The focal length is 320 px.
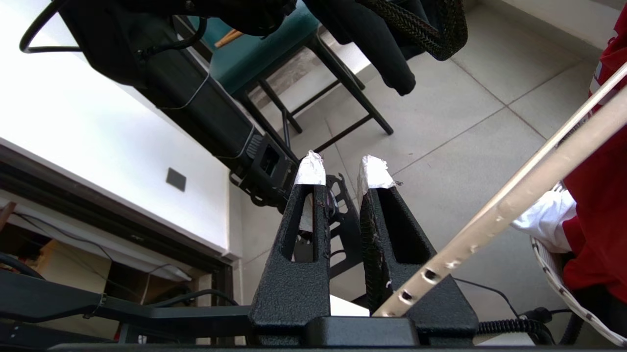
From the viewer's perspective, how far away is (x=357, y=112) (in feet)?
4.85

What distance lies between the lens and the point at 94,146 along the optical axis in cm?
110.5

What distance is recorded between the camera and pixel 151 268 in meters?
1.35

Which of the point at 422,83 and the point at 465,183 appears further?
the point at 422,83

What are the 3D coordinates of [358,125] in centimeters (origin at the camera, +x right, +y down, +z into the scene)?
(17.6, -20.4, 128.8)

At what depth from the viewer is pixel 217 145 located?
0.40 metres

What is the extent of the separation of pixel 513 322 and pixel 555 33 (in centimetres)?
97.3

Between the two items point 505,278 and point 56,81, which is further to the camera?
point 56,81

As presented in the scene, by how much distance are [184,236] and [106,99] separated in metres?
0.64

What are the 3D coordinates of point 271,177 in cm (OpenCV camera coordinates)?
(-6.5, 0.2, 47.7)

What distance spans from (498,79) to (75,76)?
1568 mm

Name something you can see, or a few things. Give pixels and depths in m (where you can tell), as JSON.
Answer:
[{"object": "hanger", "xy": [515, 200]}, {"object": "teal chair", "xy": [274, 49], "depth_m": 0.964}]

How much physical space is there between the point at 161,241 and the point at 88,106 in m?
0.57

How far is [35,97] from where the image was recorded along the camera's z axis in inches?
40.18

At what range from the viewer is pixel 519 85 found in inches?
41.56

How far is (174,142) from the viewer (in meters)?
1.48

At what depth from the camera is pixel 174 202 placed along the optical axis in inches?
50.60

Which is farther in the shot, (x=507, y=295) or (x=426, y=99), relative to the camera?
(x=426, y=99)
